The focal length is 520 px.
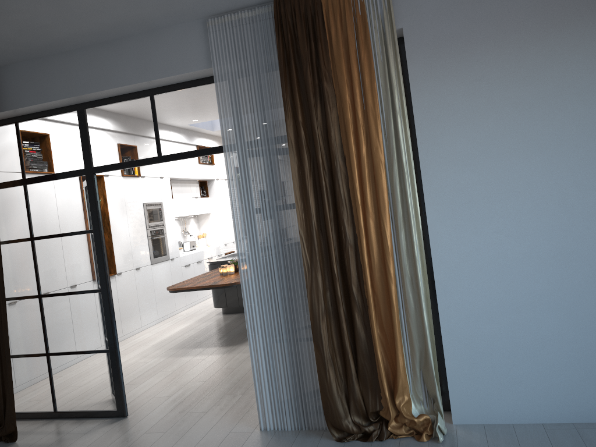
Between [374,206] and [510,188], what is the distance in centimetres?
88

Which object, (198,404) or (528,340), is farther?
(198,404)

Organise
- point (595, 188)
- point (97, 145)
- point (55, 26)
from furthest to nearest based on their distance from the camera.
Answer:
point (97, 145) → point (55, 26) → point (595, 188)

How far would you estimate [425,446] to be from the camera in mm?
3244

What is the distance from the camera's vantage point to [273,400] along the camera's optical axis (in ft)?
12.4

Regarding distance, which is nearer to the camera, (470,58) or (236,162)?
(470,58)

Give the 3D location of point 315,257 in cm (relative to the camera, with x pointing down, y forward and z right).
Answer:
(32, 351, 12)

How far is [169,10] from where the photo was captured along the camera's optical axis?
11.9ft

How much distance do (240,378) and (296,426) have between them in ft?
4.76

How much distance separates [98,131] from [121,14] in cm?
115

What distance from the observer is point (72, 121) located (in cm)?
442

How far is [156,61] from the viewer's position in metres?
3.95

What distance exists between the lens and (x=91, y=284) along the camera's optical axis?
444cm

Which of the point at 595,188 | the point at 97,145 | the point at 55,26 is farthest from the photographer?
the point at 97,145

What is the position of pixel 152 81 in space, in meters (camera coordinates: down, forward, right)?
(-0.99, 4.00, -1.13)

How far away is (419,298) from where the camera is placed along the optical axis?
3377mm

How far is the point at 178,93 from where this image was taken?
415 centimetres

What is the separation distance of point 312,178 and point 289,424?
5.85ft

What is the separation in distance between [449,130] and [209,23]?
1892 mm

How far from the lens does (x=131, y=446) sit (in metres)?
3.81

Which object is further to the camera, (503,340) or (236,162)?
(236,162)

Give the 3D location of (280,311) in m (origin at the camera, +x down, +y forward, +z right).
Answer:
(0.73, 3.72, -0.12)

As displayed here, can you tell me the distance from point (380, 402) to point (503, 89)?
2.21 m
